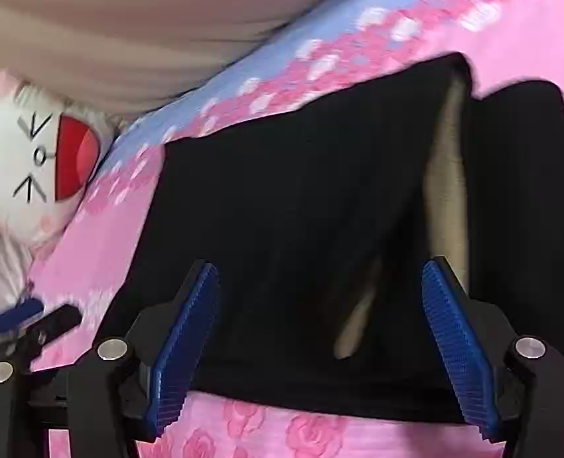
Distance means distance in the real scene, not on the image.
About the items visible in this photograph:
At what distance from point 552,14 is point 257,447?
13.55 inches

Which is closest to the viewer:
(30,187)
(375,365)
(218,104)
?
(375,365)

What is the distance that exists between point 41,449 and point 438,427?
15.0 centimetres

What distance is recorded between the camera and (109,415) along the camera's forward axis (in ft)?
0.212

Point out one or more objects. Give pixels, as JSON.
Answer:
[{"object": "pants", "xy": [291, 197]}]

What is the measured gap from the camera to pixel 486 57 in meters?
0.246

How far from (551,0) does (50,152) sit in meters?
0.883

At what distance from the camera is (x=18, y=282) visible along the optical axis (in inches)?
34.93

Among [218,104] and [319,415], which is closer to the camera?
[319,415]

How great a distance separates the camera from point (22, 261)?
90.4 cm

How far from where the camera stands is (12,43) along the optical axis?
1.950 ft

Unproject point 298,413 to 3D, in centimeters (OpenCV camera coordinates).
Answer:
(0.7, 10.1, 20.8)

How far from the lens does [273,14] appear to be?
0.491 metres

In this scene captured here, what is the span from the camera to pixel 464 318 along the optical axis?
88 millimetres

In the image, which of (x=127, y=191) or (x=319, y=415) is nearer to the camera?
(x=319, y=415)

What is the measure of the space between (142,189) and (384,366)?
0.496 m

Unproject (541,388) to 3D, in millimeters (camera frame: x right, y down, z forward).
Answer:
(47, 32, 62)

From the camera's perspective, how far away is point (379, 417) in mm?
175
